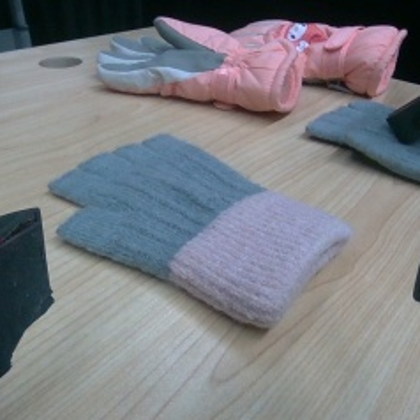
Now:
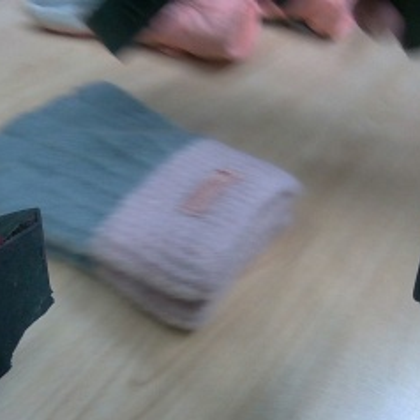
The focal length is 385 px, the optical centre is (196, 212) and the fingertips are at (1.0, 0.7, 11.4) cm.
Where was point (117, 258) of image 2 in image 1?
[195, 283]
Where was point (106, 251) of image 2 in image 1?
[185, 277]
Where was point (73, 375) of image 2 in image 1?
[155, 370]
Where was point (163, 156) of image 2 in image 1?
[227, 200]
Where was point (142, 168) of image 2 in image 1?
[208, 209]
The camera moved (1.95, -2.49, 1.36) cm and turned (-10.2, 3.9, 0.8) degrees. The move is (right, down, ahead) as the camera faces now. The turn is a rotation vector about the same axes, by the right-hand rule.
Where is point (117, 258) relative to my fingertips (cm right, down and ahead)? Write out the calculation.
Same point in image 1: (195, 283)
Lens distortion: small
Without the rotation = (195, 283) rotated by (10.2, -3.9, -0.8) degrees = (169, 214)
Disparity in x = 169 - 117 = 52 px
Pixels from centre = 169 - 196 = -27 px
Depth = (focal length * move right - pixels from centre * move ahead) / disparity = (385 * 1.95 - (-27) * 1.36) / 52 = (750.75 - (-36.72)) / 52 = 787.47 / 52 = 15.1 cm
Right of the camera = (x - centre x) * depth / focal length = (117 - 196) * 15.1 / 385 = -3.1 cm
Down from the camera = (y - centre y) * depth / focal length = (258 - 212) * 15.1 / 385 = 1.8 cm
From the fingertips = (right, down, depth) - fingertips = (-3.1, 1.8, 15.1) - (1.0, 0.7, 11.4) = (-4.1, 1.1, 3.7) cm
Would closing now pinch that exact spot? no
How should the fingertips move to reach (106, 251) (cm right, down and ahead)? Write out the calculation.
Same point in image 1: (185, 277)
Lens distortion: small
Without the rotation = (185, 277) rotated by (10.2, -3.9, -0.8) degrees = (159, 208)
Disparity in x = 159 - 106 = 53 px
Pixels from centre = 159 - 196 = -37 px
Depth = (focal length * move right - pixels from centre * move ahead) / disparity = (385 * 1.95 - (-37) * 1.36) / 53 = (750.75 - (-50.32)) / 53 = 801.07 / 53 = 15.1 cm
Right of the camera = (x - centre x) * depth / focal length = (106 - 196) * 15.1 / 385 = -3.5 cm
Down from the camera = (y - centre y) * depth / focal length = (251 - 212) * 15.1 / 385 = 1.5 cm
From the fingertips = (right, down, depth) - fingertips = (-3.5, 1.5, 15.1) - (1.0, 0.7, 11.4) = (-4.5, 0.8, 3.7) cm
Would closing now pinch that exact spot? no
